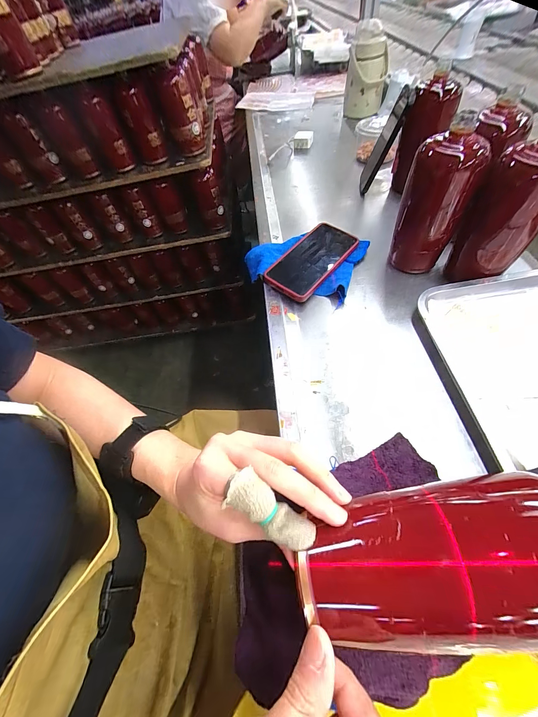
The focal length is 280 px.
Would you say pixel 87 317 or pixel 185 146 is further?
pixel 87 317

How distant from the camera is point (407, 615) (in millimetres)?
161

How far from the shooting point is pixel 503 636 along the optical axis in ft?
0.485

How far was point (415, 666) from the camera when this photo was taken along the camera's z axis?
182 mm

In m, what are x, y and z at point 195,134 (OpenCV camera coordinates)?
(-0.192, -0.586, 0.740)

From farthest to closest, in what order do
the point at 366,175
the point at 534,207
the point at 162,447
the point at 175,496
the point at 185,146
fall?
the point at 185,146 → the point at 366,175 → the point at 534,207 → the point at 162,447 → the point at 175,496

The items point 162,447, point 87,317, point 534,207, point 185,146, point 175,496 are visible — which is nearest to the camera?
point 175,496

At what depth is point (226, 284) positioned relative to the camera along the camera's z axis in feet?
3.589

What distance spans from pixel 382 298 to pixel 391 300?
0.041 feet

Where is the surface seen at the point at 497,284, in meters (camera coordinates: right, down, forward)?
(0.317, -0.103, 0.391)

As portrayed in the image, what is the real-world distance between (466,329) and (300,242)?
28.8 cm

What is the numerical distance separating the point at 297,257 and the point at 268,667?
1.534 feet

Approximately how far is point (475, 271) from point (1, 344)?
565 millimetres

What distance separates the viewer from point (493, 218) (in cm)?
36.5

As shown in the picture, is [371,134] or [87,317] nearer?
[371,134]

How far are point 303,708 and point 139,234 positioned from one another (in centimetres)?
108.5

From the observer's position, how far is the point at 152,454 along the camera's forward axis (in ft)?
0.882

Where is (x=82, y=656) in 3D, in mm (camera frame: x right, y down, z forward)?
(-150, 240, 227)

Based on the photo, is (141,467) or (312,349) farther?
(312,349)

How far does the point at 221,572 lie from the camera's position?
1.179 feet

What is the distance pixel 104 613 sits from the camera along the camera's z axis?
24.4 cm

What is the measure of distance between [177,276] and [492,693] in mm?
1150

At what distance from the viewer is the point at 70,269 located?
1014 mm
